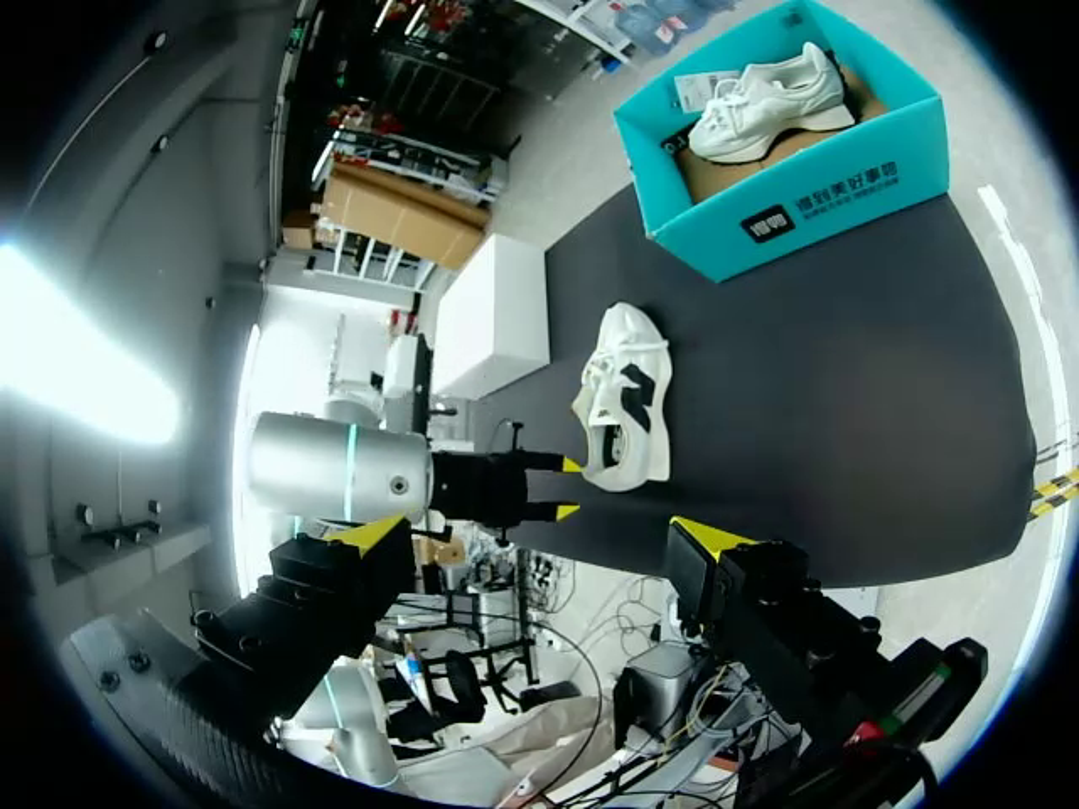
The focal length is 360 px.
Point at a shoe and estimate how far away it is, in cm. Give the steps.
Pixel: (628, 369)
Edges: (577, 396), (663, 399)
Size in pixels = sqrt((663 - 577)**2 + (399 - 396)**2) = 86 px
Physical size ~ 12.6 cm
Depth = focal length * physical size / size in pixels = 360 * 12.6 / 86 = 52.7 cm
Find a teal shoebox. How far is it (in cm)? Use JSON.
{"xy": [729, 231], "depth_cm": 33.1}
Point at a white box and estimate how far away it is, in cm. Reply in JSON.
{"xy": [493, 344], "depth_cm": 69.1}
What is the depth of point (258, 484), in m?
0.23
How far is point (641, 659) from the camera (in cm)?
94.6
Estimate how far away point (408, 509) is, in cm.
30.3
